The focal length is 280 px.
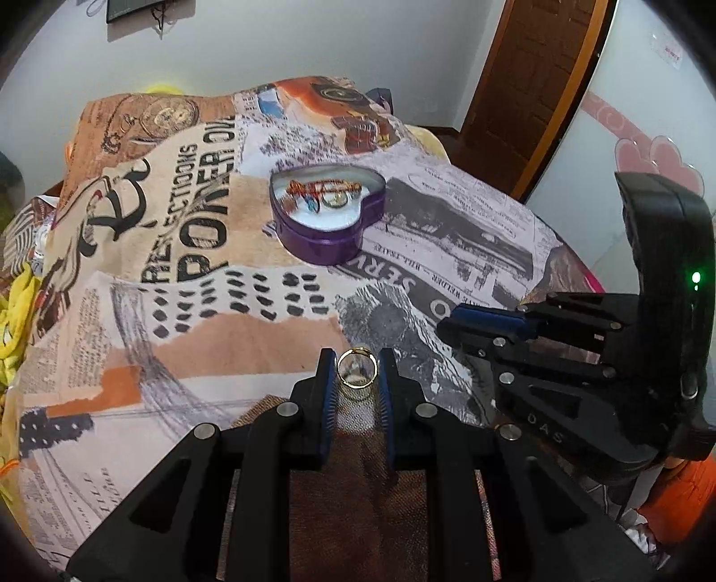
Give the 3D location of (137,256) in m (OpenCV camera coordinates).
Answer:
(-0.168, -0.024, 0.159)

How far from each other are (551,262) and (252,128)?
1.250 feet

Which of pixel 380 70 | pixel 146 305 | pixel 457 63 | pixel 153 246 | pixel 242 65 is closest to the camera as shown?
pixel 146 305

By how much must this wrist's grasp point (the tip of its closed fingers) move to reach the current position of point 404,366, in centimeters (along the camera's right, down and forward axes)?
(2.7, 1.1, 2.5)

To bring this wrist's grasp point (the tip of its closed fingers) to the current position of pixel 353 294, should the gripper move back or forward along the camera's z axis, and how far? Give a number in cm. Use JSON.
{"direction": "forward", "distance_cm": 5.5}

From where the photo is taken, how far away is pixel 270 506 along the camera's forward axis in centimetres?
4.2

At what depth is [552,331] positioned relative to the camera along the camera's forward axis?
0.13 meters

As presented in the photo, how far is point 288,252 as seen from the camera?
0.21 metres

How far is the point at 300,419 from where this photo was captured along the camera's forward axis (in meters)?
0.07

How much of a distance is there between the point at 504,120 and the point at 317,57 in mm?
1306

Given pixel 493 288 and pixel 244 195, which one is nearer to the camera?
pixel 493 288

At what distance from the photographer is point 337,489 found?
3.79 inches

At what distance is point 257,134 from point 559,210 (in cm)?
121.1

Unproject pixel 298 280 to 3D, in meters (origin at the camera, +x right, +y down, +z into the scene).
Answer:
(-0.042, -0.005, 0.191)

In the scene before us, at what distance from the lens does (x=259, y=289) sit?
0.17 metres

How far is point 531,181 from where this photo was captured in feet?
3.26

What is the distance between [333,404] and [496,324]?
107 mm

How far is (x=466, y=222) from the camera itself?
0.25 m

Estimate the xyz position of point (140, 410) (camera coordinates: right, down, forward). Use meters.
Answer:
(-0.098, 0.055, 0.085)

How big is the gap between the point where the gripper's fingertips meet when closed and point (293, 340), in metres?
0.04

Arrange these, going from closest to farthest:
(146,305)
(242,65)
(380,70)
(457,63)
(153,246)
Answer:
(146,305) → (153,246) → (242,65) → (380,70) → (457,63)

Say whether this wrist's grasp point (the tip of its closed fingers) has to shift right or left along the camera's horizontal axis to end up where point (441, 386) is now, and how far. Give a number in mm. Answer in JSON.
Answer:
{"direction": "right", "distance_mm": 48}

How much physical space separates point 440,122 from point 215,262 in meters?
2.23

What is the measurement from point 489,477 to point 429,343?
0.11 meters

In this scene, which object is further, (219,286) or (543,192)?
(543,192)

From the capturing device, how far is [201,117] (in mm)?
395

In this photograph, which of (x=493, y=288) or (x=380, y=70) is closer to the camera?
(x=493, y=288)
